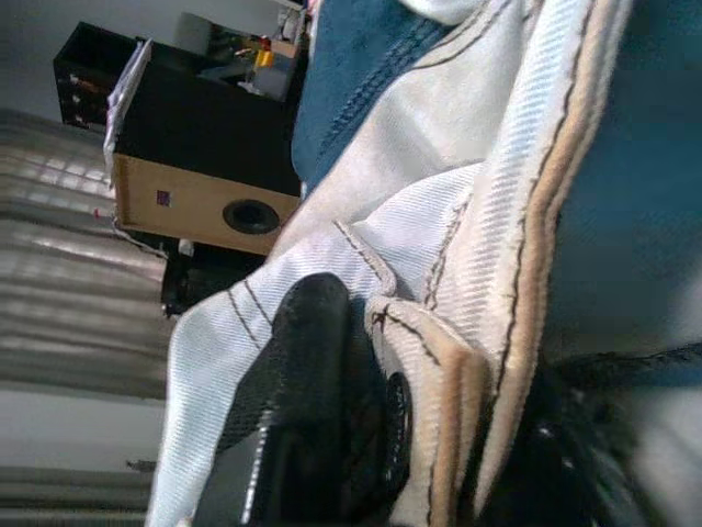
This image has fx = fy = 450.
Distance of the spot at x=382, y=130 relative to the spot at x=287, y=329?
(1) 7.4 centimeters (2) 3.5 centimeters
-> 1
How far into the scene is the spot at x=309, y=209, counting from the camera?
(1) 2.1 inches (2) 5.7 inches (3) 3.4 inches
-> 2
